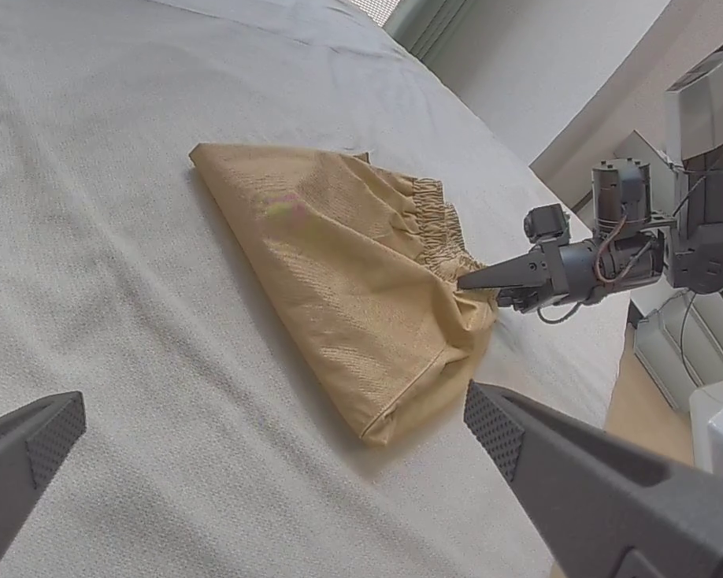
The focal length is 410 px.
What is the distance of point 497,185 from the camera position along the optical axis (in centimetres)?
78.1

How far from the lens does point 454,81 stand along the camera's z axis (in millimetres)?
1962

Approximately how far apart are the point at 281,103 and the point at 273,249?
0.917 feet

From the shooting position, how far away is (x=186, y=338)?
22.4 centimetres

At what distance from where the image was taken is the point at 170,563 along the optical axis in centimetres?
15.8

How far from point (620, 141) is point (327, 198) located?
2.410 m

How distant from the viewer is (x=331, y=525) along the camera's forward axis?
22.0cm

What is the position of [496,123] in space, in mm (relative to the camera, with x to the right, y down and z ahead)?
(705, -793, 1934)

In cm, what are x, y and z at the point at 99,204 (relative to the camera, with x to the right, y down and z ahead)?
(-17.1, -5.0, 22.7)

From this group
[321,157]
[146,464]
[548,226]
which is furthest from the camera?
[548,226]

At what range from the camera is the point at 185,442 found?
19.4cm

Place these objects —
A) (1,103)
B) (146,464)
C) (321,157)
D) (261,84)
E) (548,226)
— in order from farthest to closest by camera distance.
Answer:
(261,84)
(548,226)
(321,157)
(1,103)
(146,464)

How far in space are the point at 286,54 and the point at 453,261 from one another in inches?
17.13

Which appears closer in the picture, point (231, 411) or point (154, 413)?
point (154, 413)

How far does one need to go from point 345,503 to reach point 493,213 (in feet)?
1.775

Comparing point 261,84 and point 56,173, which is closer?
point 56,173

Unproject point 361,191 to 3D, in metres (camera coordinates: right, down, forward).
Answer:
(0.002, -0.088, 0.368)

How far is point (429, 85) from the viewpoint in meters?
1.087

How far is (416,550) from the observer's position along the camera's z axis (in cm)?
24.3

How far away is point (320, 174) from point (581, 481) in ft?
1.003

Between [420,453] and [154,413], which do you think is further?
[420,453]

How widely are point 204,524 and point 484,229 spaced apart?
524 mm

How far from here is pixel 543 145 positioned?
186.7 centimetres
